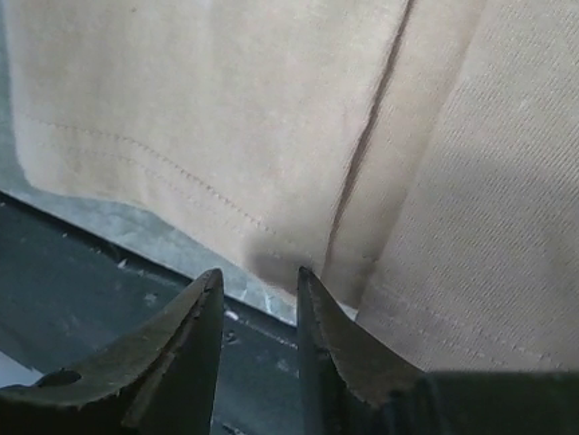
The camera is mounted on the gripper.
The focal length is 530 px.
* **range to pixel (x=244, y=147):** 145 mm.
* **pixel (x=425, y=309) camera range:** 141 mm.
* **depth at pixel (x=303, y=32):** 119 mm.
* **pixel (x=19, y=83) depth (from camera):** 180 mm.
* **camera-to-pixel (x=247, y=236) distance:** 162 mm.
